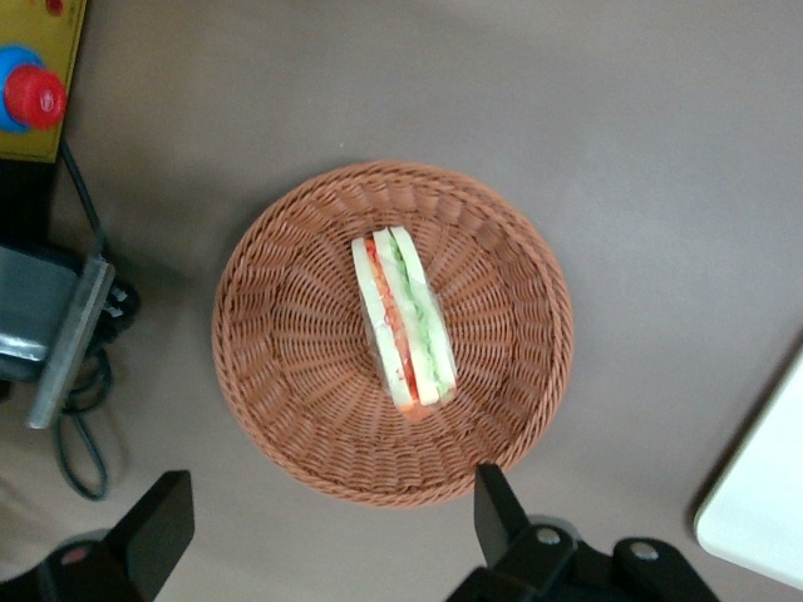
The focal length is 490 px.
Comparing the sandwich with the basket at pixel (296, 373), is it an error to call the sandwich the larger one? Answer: Yes.
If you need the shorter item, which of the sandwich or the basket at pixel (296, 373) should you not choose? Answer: The basket.
